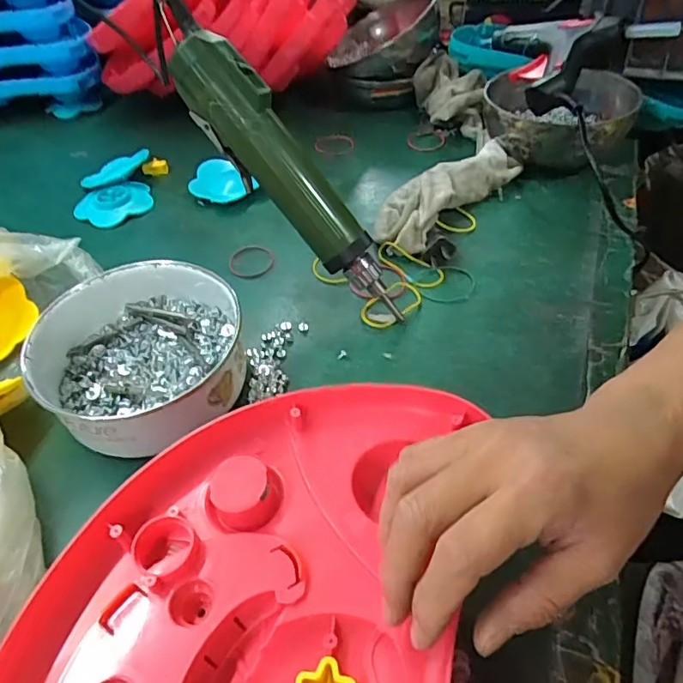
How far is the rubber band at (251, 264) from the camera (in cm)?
48.9
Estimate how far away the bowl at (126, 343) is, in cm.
38.0
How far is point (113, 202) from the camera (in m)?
0.555
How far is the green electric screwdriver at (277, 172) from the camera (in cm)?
39.6
